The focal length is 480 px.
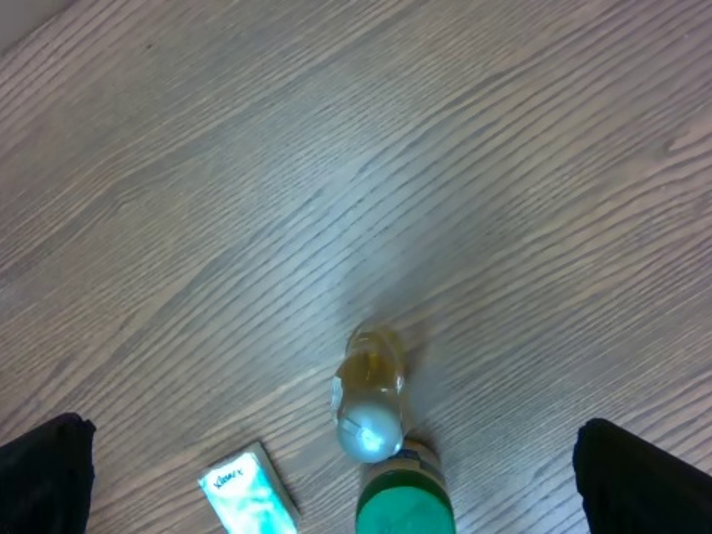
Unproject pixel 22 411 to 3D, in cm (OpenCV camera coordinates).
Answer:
(-29.2, 12.7, 41.3)

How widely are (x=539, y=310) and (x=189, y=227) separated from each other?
0.962ft

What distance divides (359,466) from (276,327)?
134mm

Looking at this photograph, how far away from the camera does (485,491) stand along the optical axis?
390 millimetres

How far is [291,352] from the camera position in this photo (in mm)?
397

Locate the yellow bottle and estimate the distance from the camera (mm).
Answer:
(368, 392), 239 mm

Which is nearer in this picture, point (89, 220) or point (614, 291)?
point (614, 291)

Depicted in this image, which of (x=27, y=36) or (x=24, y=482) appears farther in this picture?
(x=27, y=36)

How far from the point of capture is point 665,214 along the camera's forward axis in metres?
0.376

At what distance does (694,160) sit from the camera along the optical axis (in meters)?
0.374

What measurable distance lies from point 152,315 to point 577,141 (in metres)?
0.374

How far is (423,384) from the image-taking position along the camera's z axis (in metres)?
0.391

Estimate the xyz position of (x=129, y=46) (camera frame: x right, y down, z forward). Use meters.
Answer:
(-0.191, -0.186, 0.399)

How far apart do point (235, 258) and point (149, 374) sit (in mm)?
124

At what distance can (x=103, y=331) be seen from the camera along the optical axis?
1.333 feet

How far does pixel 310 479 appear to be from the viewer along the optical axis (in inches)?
15.69

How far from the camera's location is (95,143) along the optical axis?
15.85 inches
